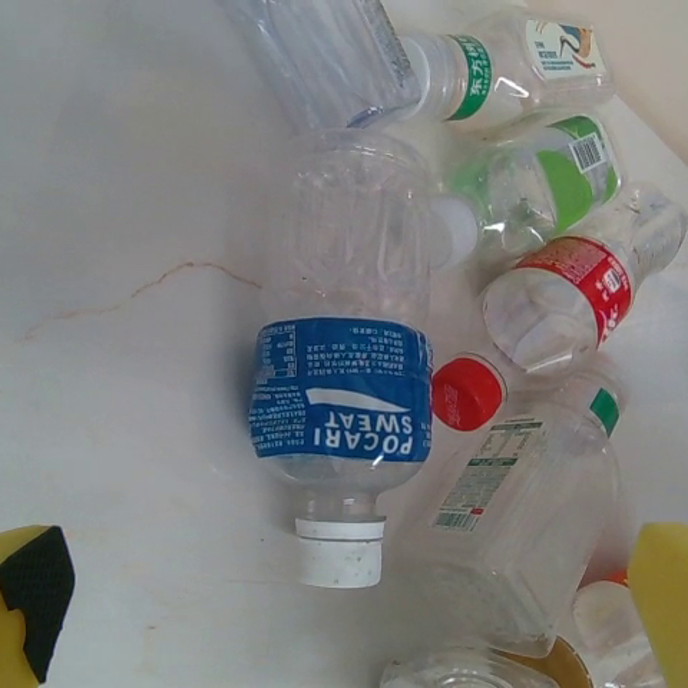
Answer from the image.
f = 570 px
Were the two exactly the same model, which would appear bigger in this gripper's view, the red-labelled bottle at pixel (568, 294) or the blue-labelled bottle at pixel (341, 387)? the blue-labelled bottle
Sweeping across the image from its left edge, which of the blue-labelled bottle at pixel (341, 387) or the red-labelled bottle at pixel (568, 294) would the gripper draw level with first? the blue-labelled bottle
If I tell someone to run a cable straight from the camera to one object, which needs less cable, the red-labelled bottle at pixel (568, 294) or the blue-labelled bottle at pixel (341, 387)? the blue-labelled bottle
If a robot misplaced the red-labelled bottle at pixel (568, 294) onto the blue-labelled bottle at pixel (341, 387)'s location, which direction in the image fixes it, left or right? right
